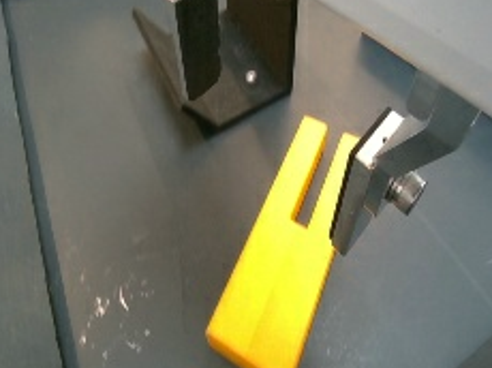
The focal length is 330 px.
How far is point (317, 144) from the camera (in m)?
0.254
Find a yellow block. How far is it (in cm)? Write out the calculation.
Position in the image: (262, 324)
Endpoints: (248, 241), (329, 268)
Size in pixels = sqrt((329 - 248)^2 + (268 - 241)^2) = 85 px
Physical size: about 5.3 cm
Distance = focal length * physical size / size in pixels = 330 * 5.3 / 85 = 20.6 cm
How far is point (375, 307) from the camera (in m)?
0.216
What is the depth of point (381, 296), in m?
0.219
